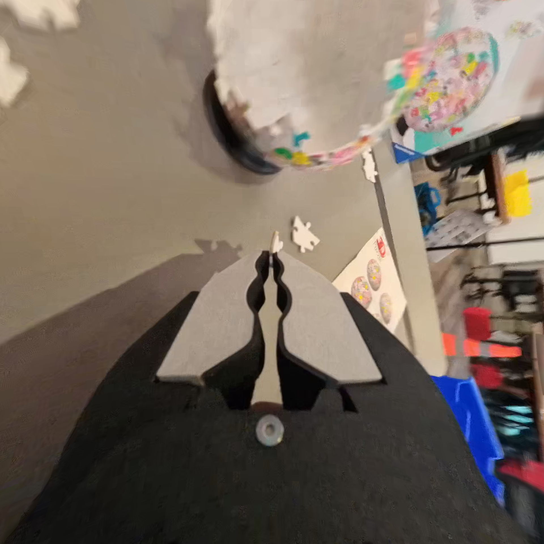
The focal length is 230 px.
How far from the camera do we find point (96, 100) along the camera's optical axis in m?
0.129

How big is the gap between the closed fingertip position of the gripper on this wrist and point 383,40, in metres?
0.162

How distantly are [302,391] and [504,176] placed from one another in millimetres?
2308

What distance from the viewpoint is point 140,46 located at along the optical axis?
0.147 m

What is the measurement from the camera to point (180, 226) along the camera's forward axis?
0.154 meters

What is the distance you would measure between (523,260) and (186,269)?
668.4cm

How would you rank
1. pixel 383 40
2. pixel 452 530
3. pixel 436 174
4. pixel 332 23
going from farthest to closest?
pixel 436 174, pixel 332 23, pixel 383 40, pixel 452 530

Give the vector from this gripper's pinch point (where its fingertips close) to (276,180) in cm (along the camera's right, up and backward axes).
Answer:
(0.4, 7.7, -7.3)

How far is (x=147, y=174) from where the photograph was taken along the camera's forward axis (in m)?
0.143

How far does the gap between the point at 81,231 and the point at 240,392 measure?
14.2 centimetres

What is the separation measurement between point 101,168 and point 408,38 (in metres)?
0.177

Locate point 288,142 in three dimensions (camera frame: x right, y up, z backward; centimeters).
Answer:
(1.0, 7.7, -13.6)

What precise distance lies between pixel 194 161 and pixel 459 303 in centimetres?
433.1

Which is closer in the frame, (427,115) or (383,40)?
(383,40)

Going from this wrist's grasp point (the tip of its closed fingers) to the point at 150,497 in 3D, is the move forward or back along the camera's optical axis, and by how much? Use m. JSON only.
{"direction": "back", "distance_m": 0.103}

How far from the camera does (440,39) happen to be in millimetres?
325

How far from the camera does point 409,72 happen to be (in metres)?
0.117

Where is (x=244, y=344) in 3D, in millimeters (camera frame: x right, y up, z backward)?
(-9, -23, -72)

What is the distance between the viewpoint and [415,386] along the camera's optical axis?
62mm

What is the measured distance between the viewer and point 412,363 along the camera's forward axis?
68 mm

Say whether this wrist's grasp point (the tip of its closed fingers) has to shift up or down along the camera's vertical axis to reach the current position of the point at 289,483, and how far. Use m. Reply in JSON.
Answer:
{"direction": "down", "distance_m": 0.049}

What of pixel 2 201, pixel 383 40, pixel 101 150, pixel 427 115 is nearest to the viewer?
pixel 2 201

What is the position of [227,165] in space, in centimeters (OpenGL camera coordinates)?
(-3.5, 8.5, -18.2)

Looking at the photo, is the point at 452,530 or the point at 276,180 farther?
the point at 276,180

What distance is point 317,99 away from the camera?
19.7cm

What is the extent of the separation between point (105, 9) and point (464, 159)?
5.911ft

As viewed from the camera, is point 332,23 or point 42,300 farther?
point 332,23
